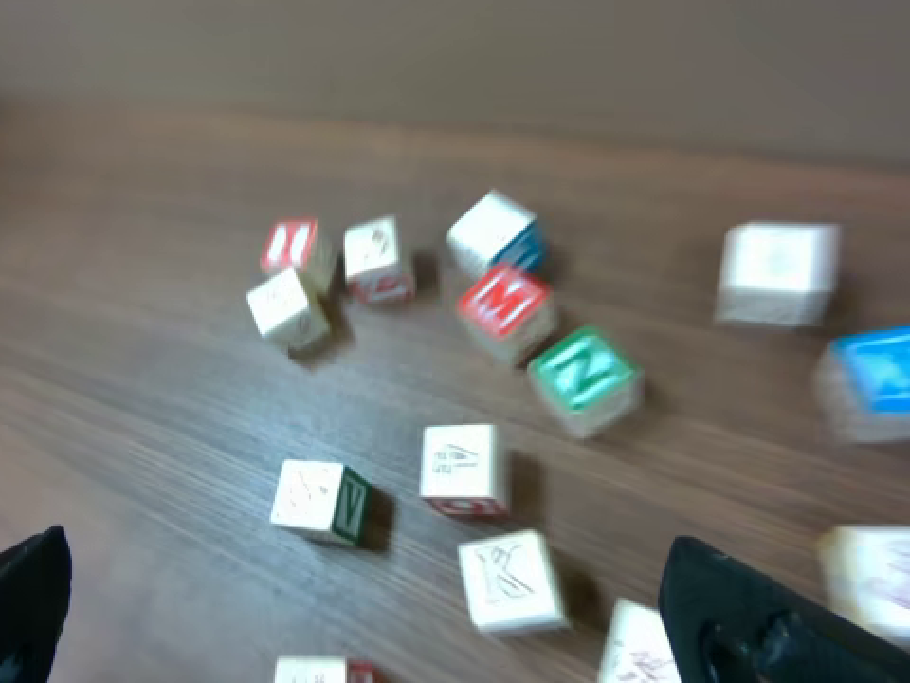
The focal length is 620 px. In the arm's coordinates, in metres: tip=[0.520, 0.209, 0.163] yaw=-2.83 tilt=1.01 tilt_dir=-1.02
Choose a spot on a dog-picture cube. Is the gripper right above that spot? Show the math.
Dog-picture cube: pixel (319, 511)
Where the gripper would land: (518, 649)
Offset right in the picture ≈ -0.074 m
Offset up in the picture ≈ 0.051 m
Picture right, in the arm's axes = (cos(yaw), sin(yaw)) = (cos(-2.83), sin(-2.83)) = (-0.952, -0.307)
Picture up, in the arm's axes = (-sin(yaw), cos(yaw)) = (0.307, -0.952)
Move = offset right × picture right + offset up × picture up = -0.074 × (-0.952, -0.307) + 0.051 × (0.307, -0.952) = (0.086, -0.026) m
New position = tip + move = (0.520, 0.209) + (0.086, -0.026) = (0.606, 0.183) m
Length of the move = √(0.086² + (-0.026)²) = 0.090 m
Lined up (within 0.02 m)? 0.090 ≥ 0.02, so no
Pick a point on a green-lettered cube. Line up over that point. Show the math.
Green-lettered cube: pixel (584, 376)
Where the gripper would land: (518, 649)
Offset right in the picture ≈ 0.041 m
Offset up in the picture ≈ 0.094 m
Picture right, in the arm's axes = (cos(yaw), sin(yaw)) = (cos(-2.83), sin(-2.83)) = (-0.952, -0.307)
Picture up, in the arm's axes = (-sin(yaw), cos(yaw)) = (0.307, -0.952)
Move = offset right × picture right + offset up × picture up = 0.041 × (-0.952, -0.307) + 0.094 × (0.307, -0.952) = (-0.010, -0.102) m
New position = tip + move = (0.520, 0.209) + (-0.010, -0.102) = (0.510, 0.107) m
Length of the move = √((-0.010)² + (-0.102)²) = 0.102 m
Lined up to begin with (within 0.02 m)? 0.102 ≥ 0.02, so no
